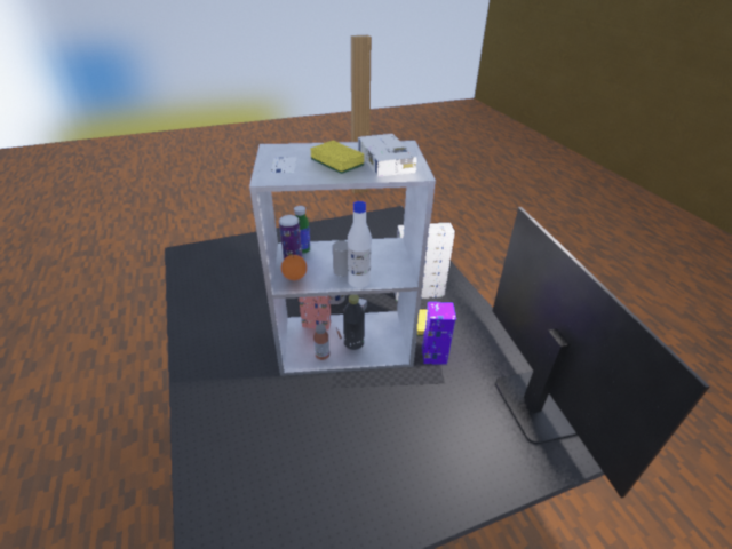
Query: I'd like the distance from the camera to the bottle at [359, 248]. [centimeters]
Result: 108 centimeters
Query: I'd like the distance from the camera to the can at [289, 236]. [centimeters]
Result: 117 centimeters
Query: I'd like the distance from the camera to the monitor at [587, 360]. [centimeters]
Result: 101 centimeters
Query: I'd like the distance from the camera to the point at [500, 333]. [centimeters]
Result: 148 centimeters
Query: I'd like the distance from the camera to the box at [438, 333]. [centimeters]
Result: 129 centimeters
